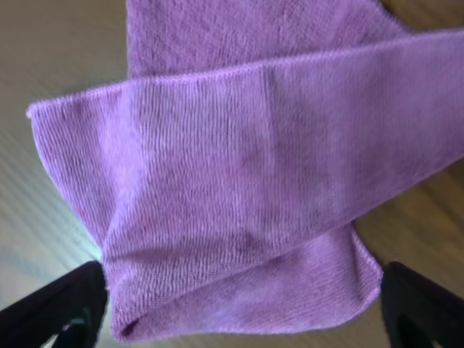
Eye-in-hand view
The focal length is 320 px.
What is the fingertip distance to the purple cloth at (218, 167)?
0.09 metres.
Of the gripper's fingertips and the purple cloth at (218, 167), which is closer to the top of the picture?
The purple cloth at (218, 167).
